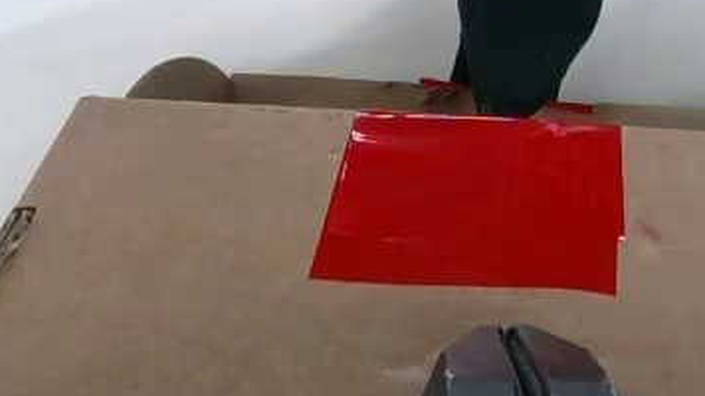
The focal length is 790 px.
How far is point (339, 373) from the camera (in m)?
0.106
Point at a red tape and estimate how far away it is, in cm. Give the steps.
Pixel: (444, 202)
Edge pixels: (333, 195), (621, 209)
Size in pixels = √((621 − 333)² + (209 − 195)²) = 288 px
True size ≈ 4.6 cm
Depth = focal length × true size ÷ size in pixels = 790 × 4.6 ÷ 288 = 12.6 cm
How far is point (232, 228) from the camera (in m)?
0.124
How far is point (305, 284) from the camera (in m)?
0.116
